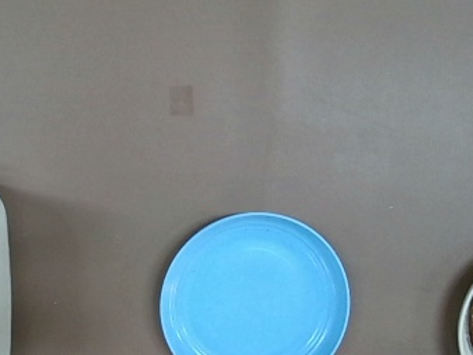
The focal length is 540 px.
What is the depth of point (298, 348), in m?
0.581
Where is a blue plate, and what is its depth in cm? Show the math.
Pixel: (255, 293)
Opposite edges: (160, 304), (348, 304)
Apparent span = 348 − 160 = 188 px
Physical span ≈ 19.7 cm
Depth = focal length × physical span / apparent span = 540 × 19.7 / 188 = 56.6 cm
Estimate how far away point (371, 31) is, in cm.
54.3
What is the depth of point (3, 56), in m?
0.538
